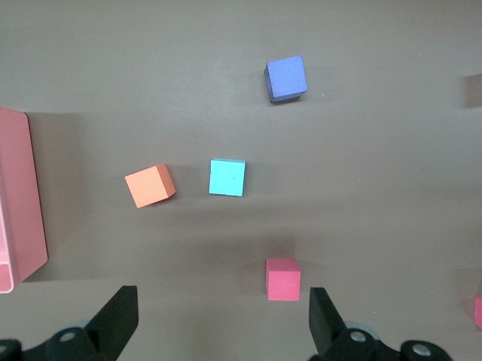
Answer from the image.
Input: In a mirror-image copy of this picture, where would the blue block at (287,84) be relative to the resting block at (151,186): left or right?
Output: Left.
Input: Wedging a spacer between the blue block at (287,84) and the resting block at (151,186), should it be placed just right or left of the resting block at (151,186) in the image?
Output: Right.
